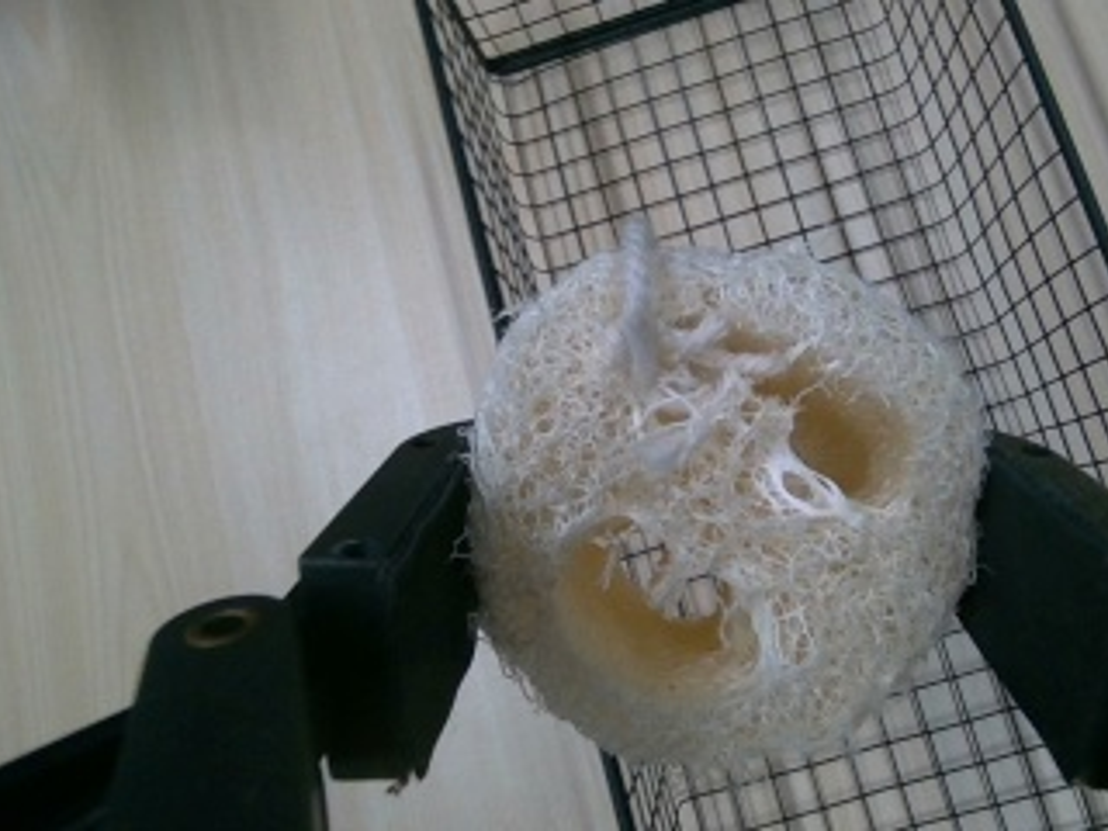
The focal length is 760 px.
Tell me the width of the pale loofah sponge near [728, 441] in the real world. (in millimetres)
About 52 millimetres.

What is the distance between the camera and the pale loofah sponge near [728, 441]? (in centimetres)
About 7.1 centimetres.

